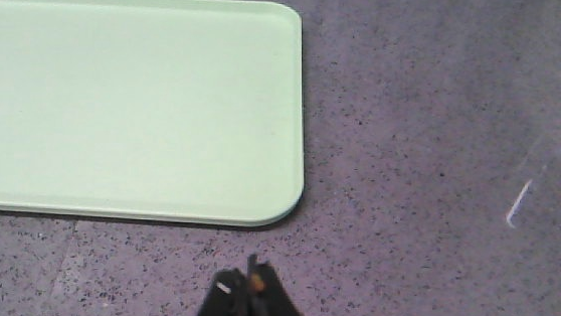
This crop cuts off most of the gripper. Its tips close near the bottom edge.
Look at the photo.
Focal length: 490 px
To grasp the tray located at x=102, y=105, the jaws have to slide left.
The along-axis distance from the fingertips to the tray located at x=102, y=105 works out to 0.276 m.
